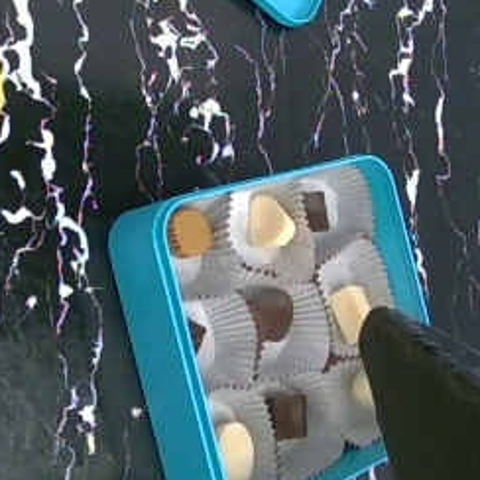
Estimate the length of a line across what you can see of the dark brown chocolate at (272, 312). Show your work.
True span ≈ 3.3 cm
Edge pixels: (264, 288), (282, 338)
Span in pixels = √((282 - 264)² + (338 - 288)²) = 53 px
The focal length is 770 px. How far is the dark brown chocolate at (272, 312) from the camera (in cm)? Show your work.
Distance = focal length · true span / span in pixels = 770 · 3.3 / 53 = 47.9 cm
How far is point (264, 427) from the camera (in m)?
0.457
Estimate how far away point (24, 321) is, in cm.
41.6
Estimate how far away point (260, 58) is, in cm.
52.7
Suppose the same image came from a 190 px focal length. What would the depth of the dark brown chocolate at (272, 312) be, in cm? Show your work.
Distance = focal length · true span / span in pixels = 190 · 3.3 / 53 = 11.8 cm
